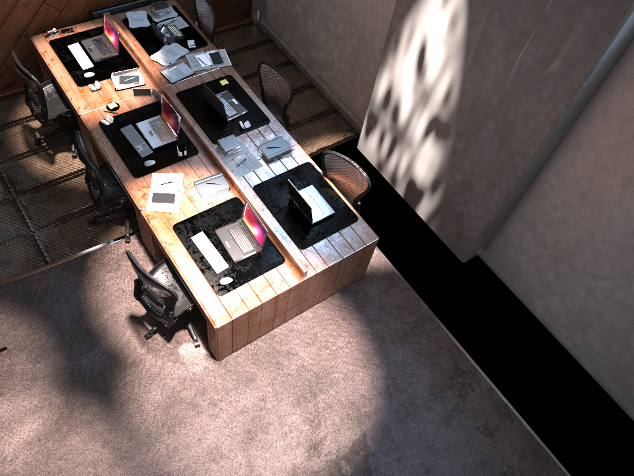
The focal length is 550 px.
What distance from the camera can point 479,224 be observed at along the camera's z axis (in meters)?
5.38

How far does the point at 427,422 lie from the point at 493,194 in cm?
216

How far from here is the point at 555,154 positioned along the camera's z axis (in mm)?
4702

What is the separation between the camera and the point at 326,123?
274 inches

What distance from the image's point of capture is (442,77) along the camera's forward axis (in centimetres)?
494

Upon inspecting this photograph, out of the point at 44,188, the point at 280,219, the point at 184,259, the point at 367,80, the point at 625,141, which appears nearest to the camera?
the point at 625,141

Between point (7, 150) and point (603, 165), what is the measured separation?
5967 mm

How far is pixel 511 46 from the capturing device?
4.22 meters

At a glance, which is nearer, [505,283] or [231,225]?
[231,225]

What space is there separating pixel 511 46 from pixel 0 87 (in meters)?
5.65

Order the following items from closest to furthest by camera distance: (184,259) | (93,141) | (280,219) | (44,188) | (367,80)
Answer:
(184,259) < (280,219) < (93,141) < (44,188) < (367,80)

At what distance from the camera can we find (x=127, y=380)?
485cm

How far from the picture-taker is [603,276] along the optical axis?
483 cm

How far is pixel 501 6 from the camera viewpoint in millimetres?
4133

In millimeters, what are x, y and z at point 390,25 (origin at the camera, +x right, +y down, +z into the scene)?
(698, -2023, 5224)

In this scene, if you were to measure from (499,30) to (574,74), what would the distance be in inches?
27.6

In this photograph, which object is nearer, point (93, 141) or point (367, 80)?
point (93, 141)

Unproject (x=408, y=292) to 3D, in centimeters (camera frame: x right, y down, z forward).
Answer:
(95, 56, 572)

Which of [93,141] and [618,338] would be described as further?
[93,141]

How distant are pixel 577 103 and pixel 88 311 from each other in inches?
179

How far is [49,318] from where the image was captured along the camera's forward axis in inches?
200

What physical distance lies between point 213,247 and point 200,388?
1266 mm

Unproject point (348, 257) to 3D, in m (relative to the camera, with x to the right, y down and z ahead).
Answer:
(0.29, 0.18, 5.04)
